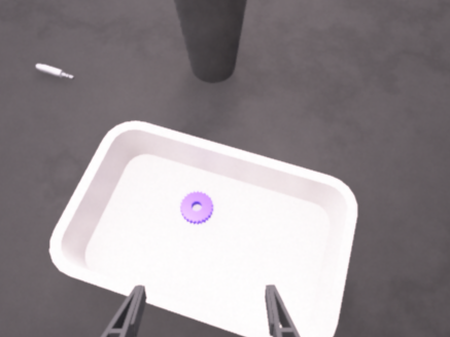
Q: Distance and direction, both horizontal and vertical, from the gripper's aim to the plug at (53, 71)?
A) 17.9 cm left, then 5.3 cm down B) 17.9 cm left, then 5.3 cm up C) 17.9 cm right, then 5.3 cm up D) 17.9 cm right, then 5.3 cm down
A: B) 17.9 cm left, then 5.3 cm up
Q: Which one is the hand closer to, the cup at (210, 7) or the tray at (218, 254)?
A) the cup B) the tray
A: B) the tray
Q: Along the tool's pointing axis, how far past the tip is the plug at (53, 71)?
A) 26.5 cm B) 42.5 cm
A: A) 26.5 cm
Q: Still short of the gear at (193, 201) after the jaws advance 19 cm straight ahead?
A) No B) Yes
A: A) No
